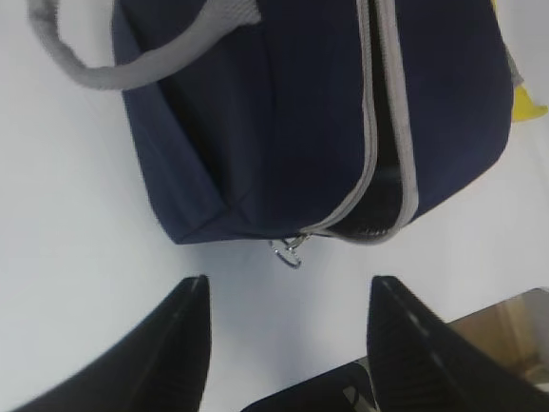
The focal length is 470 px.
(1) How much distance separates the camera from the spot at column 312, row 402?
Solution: 42.1 centimeters
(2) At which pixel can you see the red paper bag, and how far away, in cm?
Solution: I'd need a view that shows the red paper bag, and this one doesn't.
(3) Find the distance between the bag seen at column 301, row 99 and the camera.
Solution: 18.1 centimeters
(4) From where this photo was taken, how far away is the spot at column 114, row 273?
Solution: 37.8 centimeters
